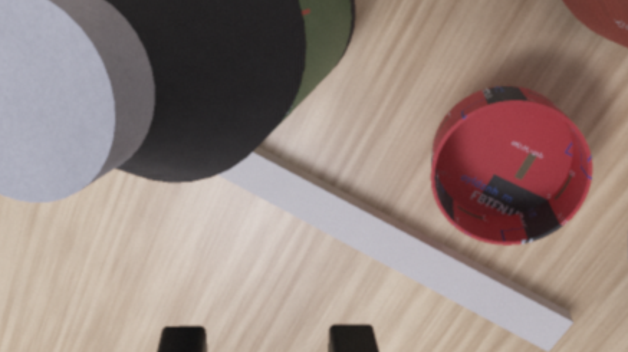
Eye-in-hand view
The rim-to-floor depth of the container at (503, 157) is 0.9 inches.
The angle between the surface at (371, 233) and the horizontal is 0°.
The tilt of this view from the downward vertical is 20°.
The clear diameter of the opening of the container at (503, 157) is 1.9 inches.
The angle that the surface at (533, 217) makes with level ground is 89°.
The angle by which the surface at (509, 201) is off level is 0°.
